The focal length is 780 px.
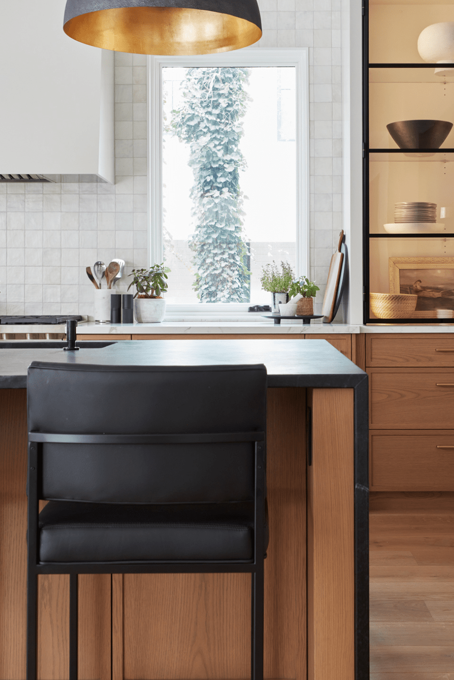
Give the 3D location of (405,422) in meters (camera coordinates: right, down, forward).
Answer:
(0.85, 0.39, 3.67)

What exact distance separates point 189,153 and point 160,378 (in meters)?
3.27

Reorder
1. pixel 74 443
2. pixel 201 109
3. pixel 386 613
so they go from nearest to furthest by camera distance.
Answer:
pixel 74 443 < pixel 386 613 < pixel 201 109

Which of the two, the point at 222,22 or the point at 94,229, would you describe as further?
the point at 94,229

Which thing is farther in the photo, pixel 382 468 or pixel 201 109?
pixel 201 109

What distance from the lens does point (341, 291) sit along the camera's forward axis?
159 inches

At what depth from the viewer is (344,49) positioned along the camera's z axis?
4056 millimetres

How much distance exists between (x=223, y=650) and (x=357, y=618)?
19.4 inches

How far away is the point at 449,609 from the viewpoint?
2467 millimetres

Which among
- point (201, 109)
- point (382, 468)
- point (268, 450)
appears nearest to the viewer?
point (268, 450)

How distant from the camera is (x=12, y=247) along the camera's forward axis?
4.31 m

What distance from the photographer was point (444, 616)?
241 centimetres

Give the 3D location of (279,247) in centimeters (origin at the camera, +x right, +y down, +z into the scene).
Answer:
(30, -52, 436)

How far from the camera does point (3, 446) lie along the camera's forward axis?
1884 mm

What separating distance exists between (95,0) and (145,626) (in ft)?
4.76

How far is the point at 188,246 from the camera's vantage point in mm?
4371

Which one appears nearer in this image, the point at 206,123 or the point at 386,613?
the point at 386,613

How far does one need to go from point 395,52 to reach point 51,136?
1772mm

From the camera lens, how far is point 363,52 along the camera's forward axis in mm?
3879

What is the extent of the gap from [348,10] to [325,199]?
96 centimetres

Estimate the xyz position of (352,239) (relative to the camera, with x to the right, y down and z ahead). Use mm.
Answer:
(623, -499, 3861)

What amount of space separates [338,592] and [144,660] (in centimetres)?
63

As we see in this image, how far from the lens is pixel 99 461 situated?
4.27ft
